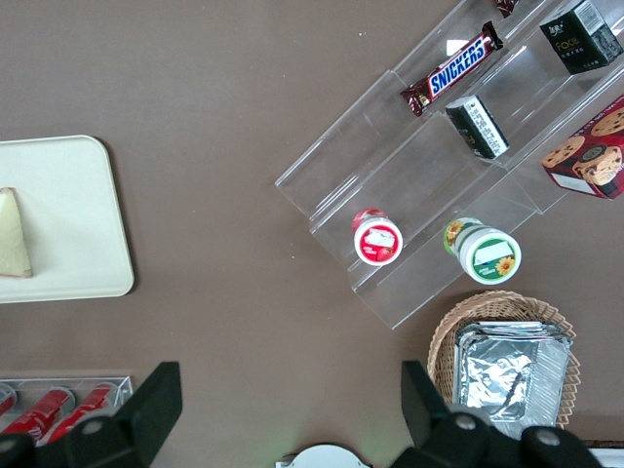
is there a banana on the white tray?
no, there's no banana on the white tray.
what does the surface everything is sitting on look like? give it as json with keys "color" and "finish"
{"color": "brownish grey", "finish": "smooth"}
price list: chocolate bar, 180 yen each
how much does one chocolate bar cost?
one chocolate bar costs 180 yen.
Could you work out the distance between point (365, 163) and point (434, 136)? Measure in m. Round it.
about 0.11 m
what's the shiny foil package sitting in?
a round wicker basket
